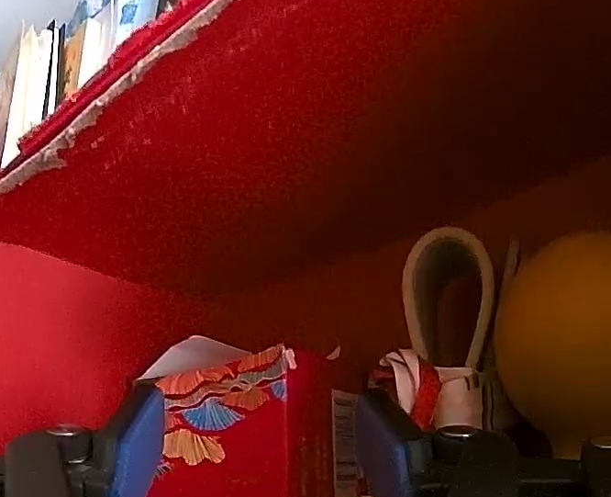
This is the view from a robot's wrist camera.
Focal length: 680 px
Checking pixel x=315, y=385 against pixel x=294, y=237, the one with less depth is pixel x=315, y=385.
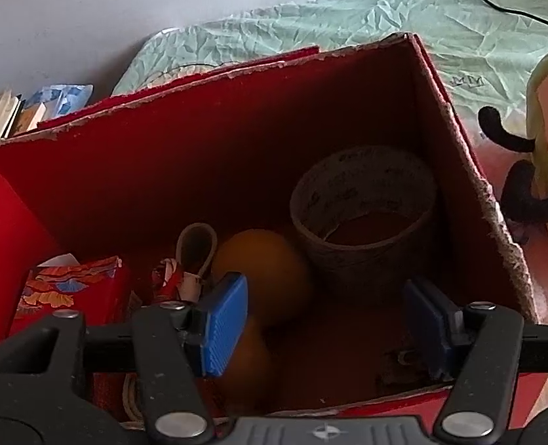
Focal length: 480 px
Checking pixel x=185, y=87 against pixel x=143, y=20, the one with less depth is pixel x=185, y=87.
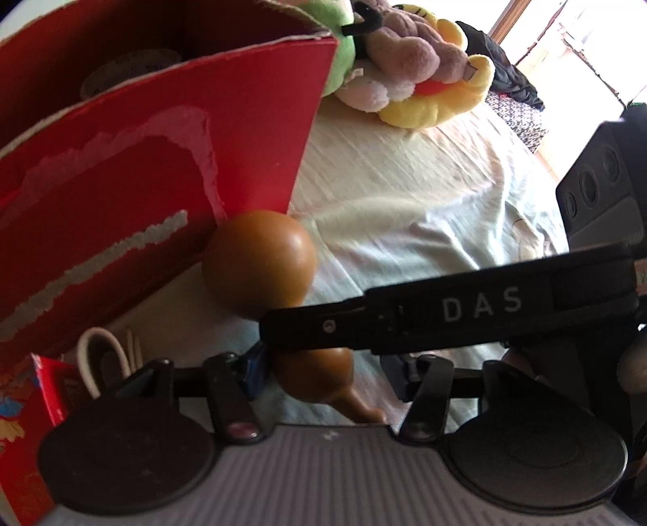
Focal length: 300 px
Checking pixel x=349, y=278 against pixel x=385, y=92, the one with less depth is pixel x=349, y=278.
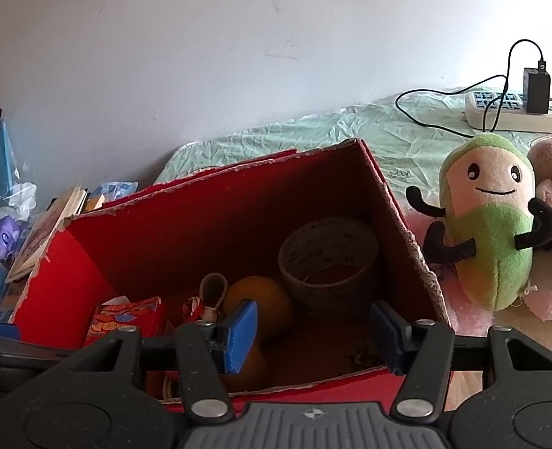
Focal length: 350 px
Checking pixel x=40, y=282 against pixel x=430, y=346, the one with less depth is pixel x=430, y=346.
